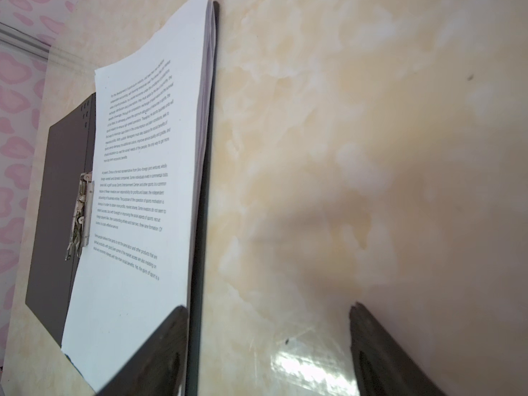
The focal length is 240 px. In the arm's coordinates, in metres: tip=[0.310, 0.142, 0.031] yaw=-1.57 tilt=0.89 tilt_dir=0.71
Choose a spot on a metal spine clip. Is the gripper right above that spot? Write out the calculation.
Metal spine clip: at (84, 198)
Where the gripper would land: (295, 304)
Gap right in the image ≈ -0.294 m
Gap up in the image ≈ 0.063 m
Image right, in the arm's axes = (cos(yaw), sin(yaw)) = (cos(-1.57), sin(-1.57)) = (0.001, -1.000)
Image up, in the arm's axes = (-sin(yaw), cos(yaw)) = (1.000, 0.001)
Move = gap right × image right + gap up × image up = -0.294 × (0.001, -1.000) + 0.063 × (1.000, 0.001) = (0.063, 0.294) m
New position = tip + move = (0.310, 0.142) + (0.063, 0.294) = (0.373, 0.436) m
Length of the move = √(0.063² + 0.294²) = 0.301 m
Lined up (within 0.02 m)? 0.301 ≥ 0.02, so no
